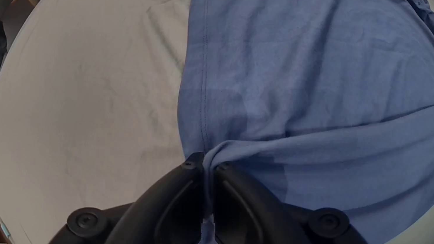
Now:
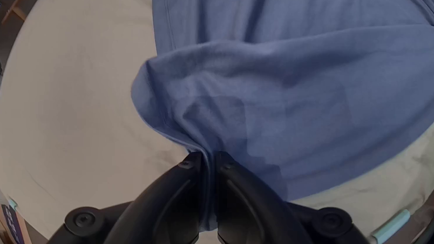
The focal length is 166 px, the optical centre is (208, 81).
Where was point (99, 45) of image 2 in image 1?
[91, 174]
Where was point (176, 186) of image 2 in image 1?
on the gripper
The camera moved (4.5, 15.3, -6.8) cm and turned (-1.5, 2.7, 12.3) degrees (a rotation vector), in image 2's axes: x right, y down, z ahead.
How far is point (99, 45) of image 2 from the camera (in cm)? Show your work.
In image 1: (91, 174)
Lens distortion: too large to triangulate
Depth ≈ 18.1 cm
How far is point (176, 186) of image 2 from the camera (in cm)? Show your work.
In image 1: it moves with the camera, so can't triangulate
Depth ≈ 6.8 cm
